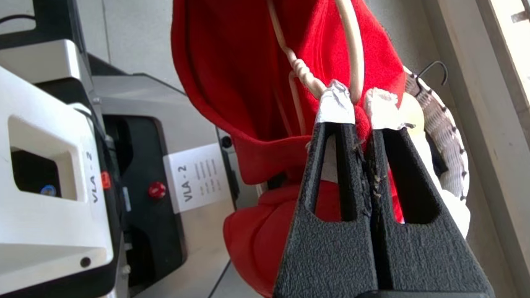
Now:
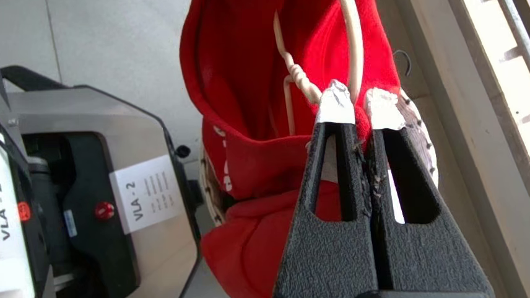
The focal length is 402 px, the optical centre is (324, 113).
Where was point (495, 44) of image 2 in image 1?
[525, 61]
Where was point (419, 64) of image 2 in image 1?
[446, 77]
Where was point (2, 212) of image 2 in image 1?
[92, 178]
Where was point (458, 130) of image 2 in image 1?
[481, 142]
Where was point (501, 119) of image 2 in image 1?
[527, 133]
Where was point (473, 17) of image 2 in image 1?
[505, 34]
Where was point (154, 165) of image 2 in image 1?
[204, 151]
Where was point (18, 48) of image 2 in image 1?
hidden
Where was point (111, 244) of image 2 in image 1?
[161, 221]
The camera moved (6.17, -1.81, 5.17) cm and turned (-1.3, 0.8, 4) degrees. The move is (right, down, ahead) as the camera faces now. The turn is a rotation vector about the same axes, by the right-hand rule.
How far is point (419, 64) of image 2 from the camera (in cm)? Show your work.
Match in image 1: (446, 77)
Lens distortion: small
With the camera's turn undone = (446, 77) rotated by (1.3, -0.8, -4) degrees = (437, 60)
Parallax in x = 437 - 419 = 18 px
Pixels from centre = 437 - 324 = 113 px
Depth = (focal length * move right - pixels from centre * move ahead) / parallax = (402 * 6.17 - 113 * 5.17) / 18 = (2480.34 - 584.21) / 18 = 1896.13 / 18 = 105.3 cm
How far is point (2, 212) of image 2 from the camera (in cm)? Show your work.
Match in image 1: (92, 178)
Lens distortion: too large to triangulate
Estimated depth ~ 40.7 cm
